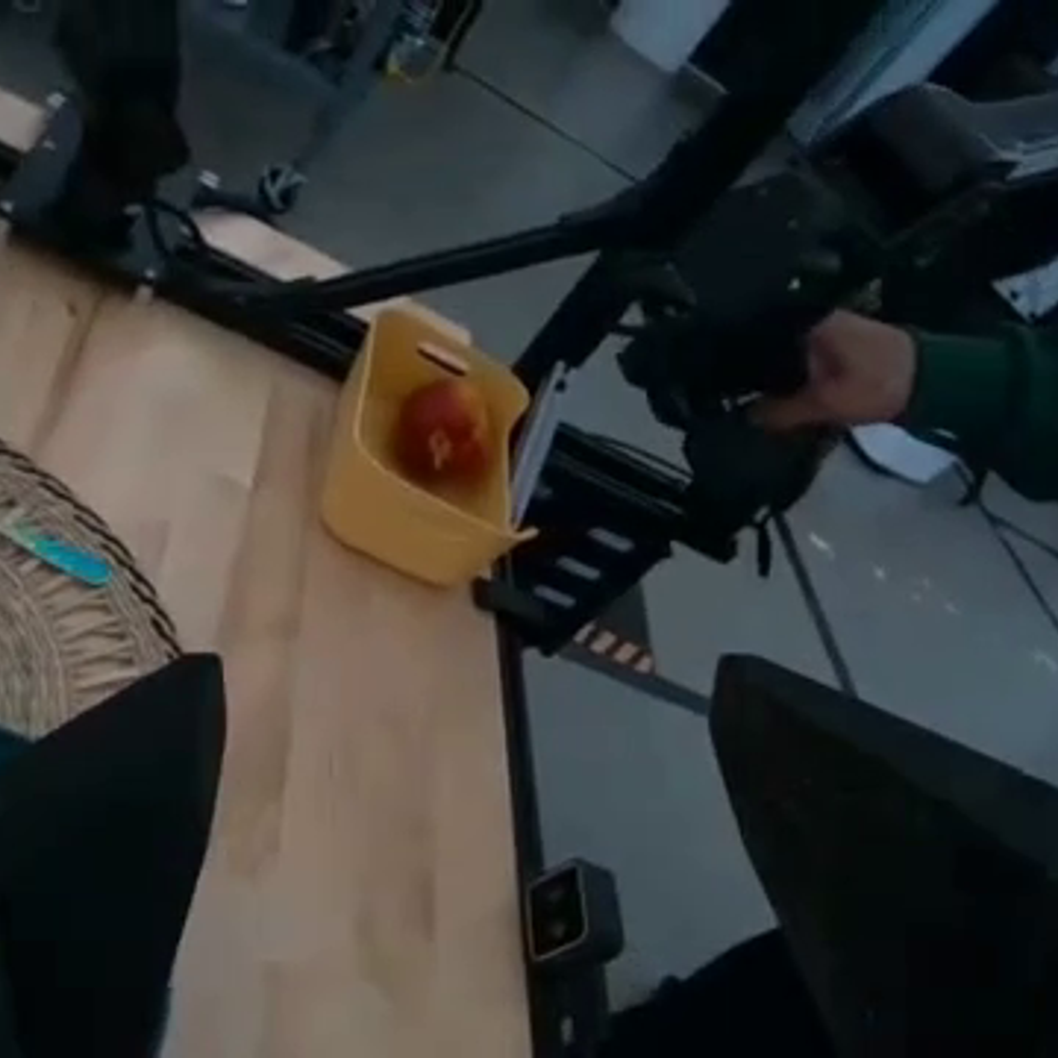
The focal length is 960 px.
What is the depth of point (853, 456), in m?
4.004
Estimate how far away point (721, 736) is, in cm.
10.5
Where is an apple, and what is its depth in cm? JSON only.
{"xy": [442, 424], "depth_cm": 72.3}
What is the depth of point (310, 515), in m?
0.667
